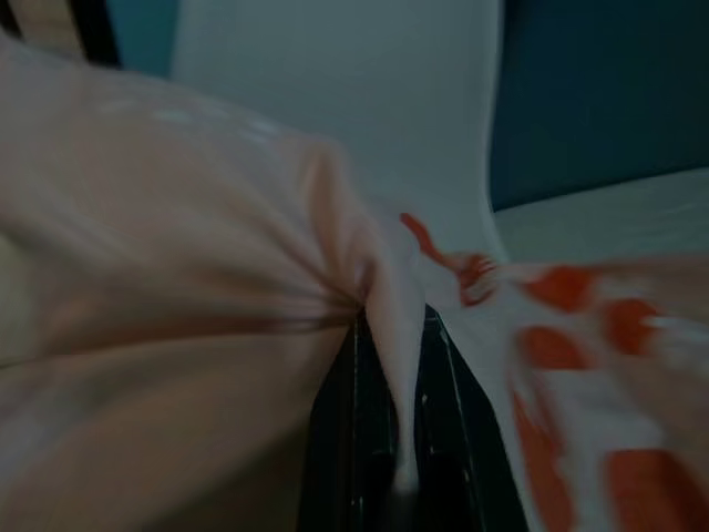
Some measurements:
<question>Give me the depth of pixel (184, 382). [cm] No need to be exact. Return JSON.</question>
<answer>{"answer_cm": 10}</answer>
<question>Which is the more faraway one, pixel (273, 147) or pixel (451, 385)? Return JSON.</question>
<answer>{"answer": "pixel (273, 147)"}</answer>
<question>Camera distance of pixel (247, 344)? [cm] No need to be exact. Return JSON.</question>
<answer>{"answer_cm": 10}</answer>
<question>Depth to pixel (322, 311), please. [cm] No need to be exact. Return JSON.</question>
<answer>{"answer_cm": 10}</answer>
